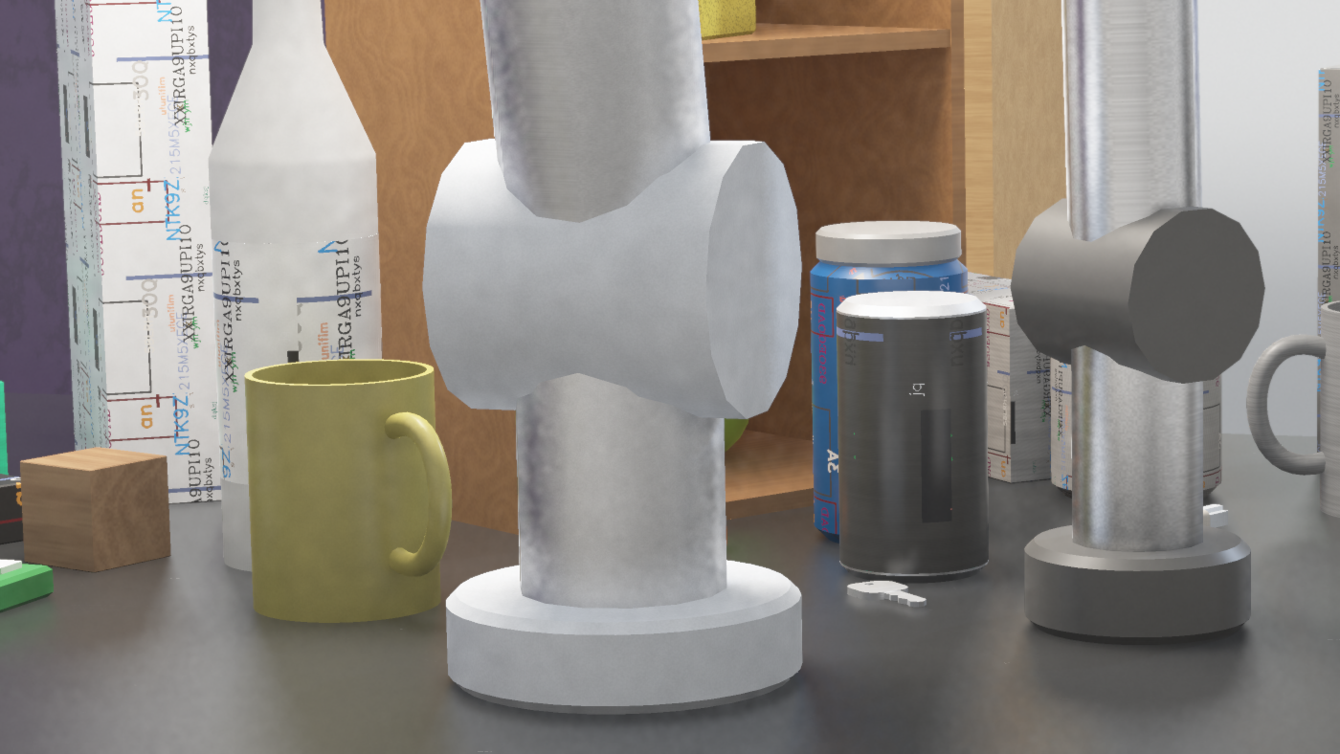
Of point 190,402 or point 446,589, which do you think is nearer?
point 446,589

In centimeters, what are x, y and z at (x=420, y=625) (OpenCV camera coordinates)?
(-10.5, 10.4, 149.3)

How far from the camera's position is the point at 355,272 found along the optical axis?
63.18 inches

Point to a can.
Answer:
[912,435]

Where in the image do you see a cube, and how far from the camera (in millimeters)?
(95, 509), 1619 millimeters

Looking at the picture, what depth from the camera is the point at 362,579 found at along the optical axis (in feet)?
4.923

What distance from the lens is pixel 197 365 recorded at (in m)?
1.790

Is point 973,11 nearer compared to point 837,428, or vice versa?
point 837,428

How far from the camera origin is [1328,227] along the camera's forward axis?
1802mm

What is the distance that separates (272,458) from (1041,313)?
329mm

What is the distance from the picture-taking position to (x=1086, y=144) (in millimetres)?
1422

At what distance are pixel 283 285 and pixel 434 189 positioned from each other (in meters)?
0.149

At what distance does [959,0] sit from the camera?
5.846 feet

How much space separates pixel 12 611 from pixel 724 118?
555mm

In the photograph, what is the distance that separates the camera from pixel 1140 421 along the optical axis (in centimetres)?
142.8

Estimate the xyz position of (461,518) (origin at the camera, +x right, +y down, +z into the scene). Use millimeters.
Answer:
(-101, 69, 1730)

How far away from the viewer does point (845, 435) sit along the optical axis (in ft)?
5.136

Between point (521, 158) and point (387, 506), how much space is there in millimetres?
229

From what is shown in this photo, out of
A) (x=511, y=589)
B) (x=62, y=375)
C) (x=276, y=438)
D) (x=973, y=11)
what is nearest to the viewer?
(x=511, y=589)
